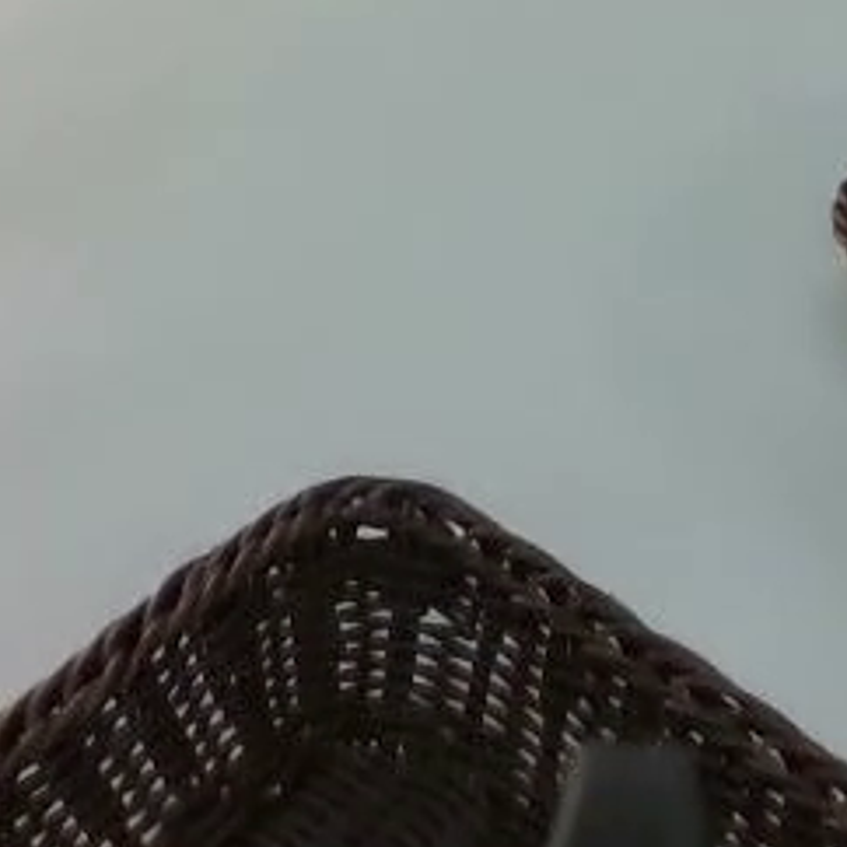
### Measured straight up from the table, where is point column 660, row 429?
Its height is 0.0 centimetres.

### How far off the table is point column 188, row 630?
It's 5.8 centimetres up.

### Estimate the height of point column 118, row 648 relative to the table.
Its height is 6.2 centimetres.

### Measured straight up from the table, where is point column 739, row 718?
Its height is 6.4 centimetres.

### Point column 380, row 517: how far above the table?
It's 6.2 centimetres up.

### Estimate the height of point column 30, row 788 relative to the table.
It's 5.2 centimetres up.

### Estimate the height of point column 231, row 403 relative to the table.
Its height is 0.0 centimetres.

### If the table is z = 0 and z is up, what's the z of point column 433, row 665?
Its height is 3.0 centimetres.

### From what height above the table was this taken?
The camera is at 45.5 centimetres.

